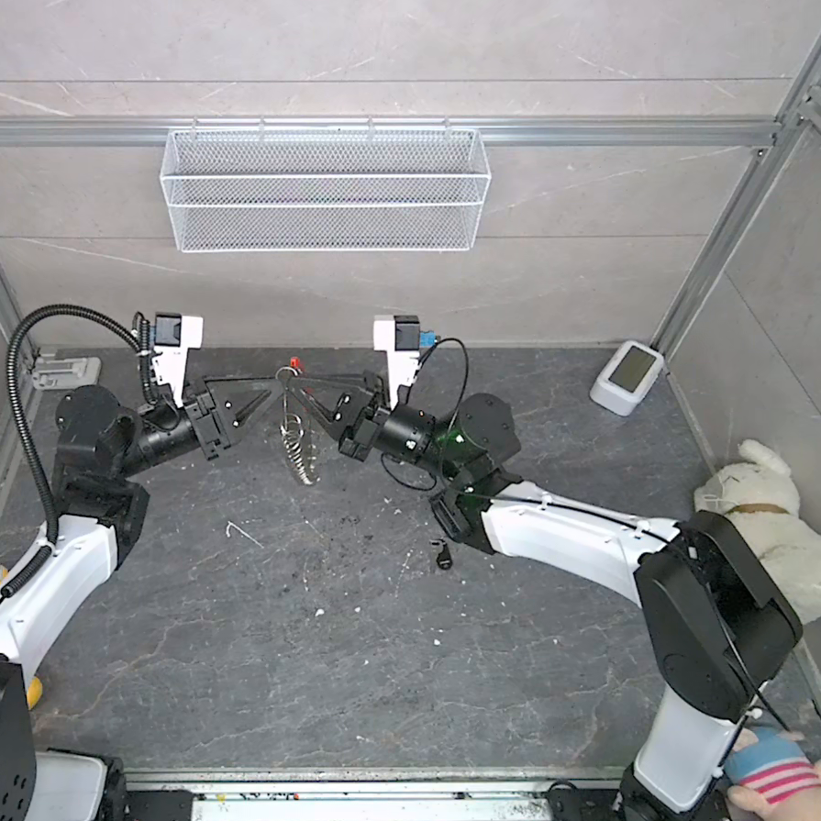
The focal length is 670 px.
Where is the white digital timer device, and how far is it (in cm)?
(621, 385), 113.0 cm
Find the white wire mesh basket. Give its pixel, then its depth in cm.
(218, 197), 96.3 cm
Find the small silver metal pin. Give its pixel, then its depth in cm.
(230, 524), 100.2 cm
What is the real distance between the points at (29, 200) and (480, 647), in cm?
93.1
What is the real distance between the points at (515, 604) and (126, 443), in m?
0.593
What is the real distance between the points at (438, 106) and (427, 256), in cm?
25.3
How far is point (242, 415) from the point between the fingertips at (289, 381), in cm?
6.5
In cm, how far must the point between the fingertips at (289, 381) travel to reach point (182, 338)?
11.9
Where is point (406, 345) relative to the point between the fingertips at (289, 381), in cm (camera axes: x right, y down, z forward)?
11.8, -3.4, -3.1
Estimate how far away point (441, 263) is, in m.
1.130
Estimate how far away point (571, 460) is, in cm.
108.1
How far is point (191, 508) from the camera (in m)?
1.021
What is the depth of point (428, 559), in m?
0.967
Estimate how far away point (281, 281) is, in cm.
116.0
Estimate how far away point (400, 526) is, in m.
1.001
